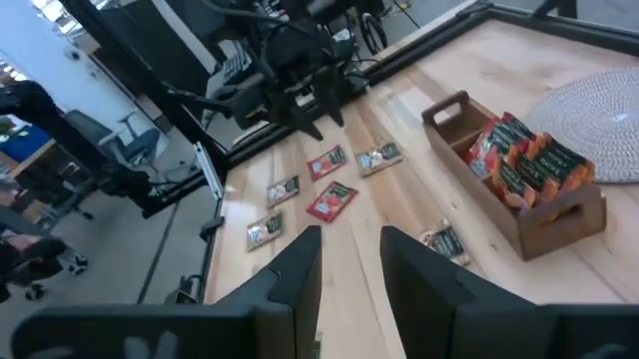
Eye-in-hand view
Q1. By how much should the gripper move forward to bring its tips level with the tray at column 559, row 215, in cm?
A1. 16.9 centimetres

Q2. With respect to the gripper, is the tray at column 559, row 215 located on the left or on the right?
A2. Right

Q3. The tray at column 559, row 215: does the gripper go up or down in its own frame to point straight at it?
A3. Down

